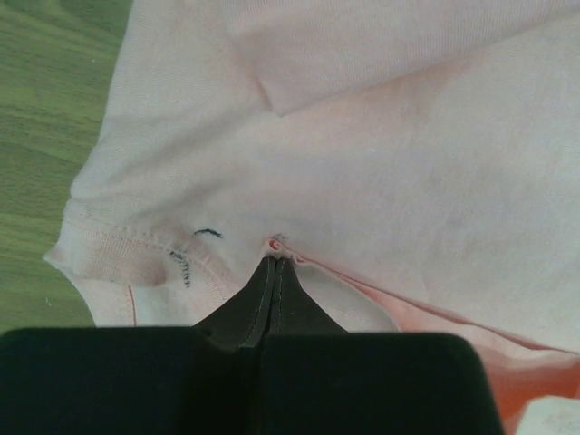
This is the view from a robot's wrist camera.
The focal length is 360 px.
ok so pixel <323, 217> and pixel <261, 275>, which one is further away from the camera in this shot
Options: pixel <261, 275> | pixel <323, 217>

pixel <323, 217>

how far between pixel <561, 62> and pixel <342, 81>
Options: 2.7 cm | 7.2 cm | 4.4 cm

7.2 cm

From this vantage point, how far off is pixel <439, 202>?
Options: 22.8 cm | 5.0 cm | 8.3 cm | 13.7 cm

13.7 cm

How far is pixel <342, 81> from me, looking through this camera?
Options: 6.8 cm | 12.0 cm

12.0 cm

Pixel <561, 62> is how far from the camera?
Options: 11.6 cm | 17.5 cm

11.6 cm

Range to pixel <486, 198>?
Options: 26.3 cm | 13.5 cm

13.5 cm

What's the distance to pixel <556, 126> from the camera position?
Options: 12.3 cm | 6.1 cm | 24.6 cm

12.3 cm

